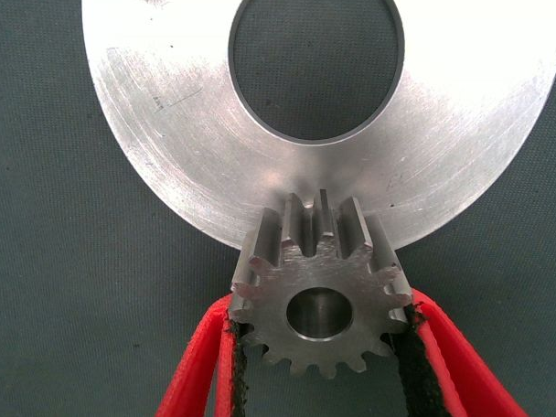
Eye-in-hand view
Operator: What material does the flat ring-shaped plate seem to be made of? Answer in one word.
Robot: Metal
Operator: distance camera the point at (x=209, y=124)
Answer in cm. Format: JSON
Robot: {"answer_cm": 10.6}
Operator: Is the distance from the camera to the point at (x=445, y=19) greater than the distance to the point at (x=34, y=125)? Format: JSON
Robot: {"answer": false}
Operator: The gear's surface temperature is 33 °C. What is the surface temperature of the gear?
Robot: It is 33 °C.
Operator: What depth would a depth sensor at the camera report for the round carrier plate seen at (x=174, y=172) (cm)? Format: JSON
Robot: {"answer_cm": 11.1}
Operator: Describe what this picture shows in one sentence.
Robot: Red gripper fingers with black pads hold a grey metal gear next to a large, flat metal ring lying on a dark surface.
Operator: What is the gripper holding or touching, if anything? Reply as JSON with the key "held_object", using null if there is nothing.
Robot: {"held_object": "gear"}
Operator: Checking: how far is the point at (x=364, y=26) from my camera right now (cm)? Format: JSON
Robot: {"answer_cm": 9.9}
